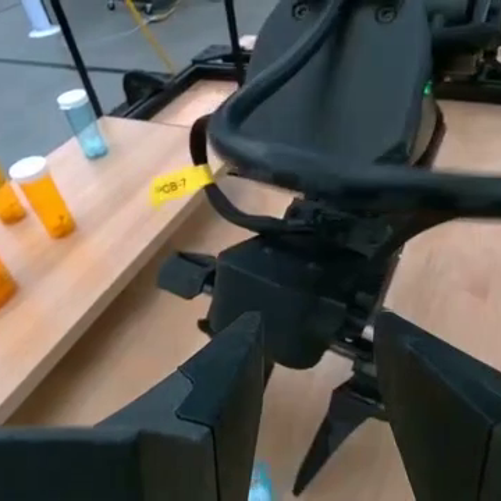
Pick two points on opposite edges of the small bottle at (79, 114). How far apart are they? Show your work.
Actual size ≈ 6.5 cm
Opposite edges: (68, 91), (100, 156)
Apparent size = sqrt((100 - 68)^2 + (156 - 91)^2) = 72 px
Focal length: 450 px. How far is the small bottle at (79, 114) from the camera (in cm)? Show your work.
Depth = focal length * actual size / apparent size = 450 * 6.5 / 72 = 40.6 cm
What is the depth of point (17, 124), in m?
2.690
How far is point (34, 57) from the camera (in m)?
3.555
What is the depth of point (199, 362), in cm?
7.6
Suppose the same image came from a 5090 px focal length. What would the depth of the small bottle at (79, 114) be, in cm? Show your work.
Depth = focal length * actual size / apparent size = 5090 * 6.5 / 72 = 459.5 cm
